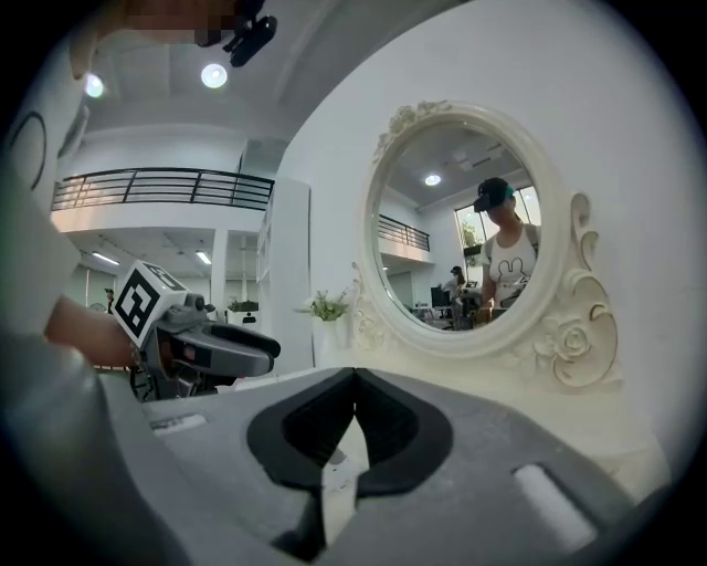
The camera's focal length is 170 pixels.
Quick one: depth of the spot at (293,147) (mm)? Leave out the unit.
1954

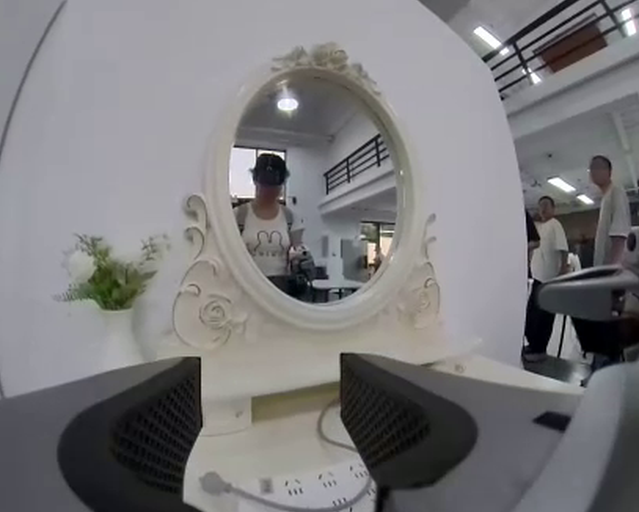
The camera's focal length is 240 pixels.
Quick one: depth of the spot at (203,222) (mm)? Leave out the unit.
410

